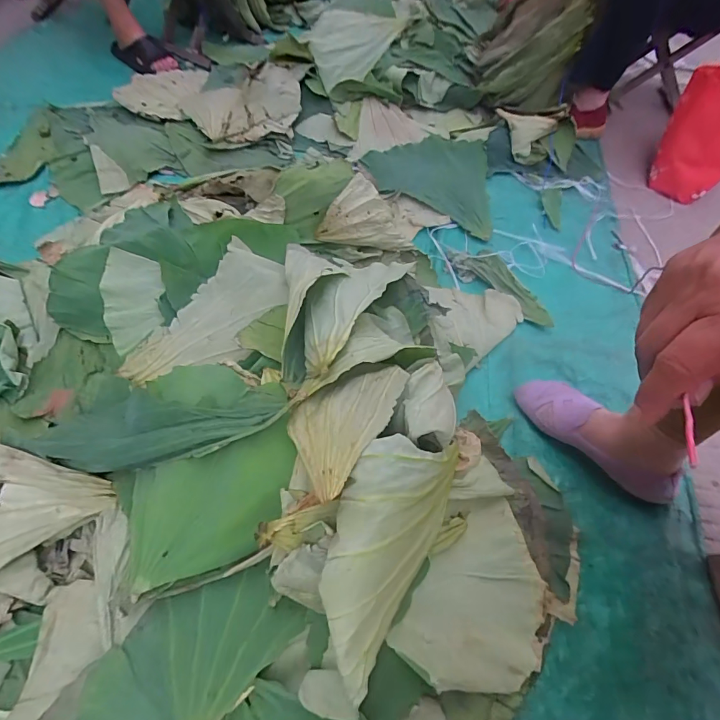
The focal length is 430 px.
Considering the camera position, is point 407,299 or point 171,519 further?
point 407,299

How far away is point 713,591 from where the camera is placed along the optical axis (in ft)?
1.923

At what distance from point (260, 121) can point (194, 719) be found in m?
1.362

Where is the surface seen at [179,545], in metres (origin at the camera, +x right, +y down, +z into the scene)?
(-0.201, 0.207, 0.480)

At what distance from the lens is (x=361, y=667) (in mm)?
411

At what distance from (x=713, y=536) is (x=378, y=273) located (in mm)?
655

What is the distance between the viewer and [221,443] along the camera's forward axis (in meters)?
0.525

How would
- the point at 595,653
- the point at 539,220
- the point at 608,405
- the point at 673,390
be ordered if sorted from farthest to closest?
the point at 539,220 → the point at 608,405 → the point at 595,653 → the point at 673,390

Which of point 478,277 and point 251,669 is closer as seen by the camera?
point 251,669

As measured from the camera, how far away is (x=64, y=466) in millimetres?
566

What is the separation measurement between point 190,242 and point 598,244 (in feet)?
2.873

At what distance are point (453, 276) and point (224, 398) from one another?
54.0cm

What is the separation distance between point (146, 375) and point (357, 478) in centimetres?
43.5

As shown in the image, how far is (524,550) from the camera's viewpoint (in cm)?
56.0

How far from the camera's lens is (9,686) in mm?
469

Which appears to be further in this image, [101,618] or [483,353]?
[483,353]

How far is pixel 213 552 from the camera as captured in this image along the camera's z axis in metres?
0.478

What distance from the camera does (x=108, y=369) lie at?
68.7cm

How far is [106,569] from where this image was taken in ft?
1.655

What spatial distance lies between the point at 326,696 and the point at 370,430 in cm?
26.4

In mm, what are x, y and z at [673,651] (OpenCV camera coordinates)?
(390, 363, 536)

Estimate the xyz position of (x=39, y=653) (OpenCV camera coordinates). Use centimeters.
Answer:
(-34.5, 31.6, 46.3)

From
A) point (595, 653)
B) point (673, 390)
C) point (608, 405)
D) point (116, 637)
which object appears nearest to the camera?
point (673, 390)
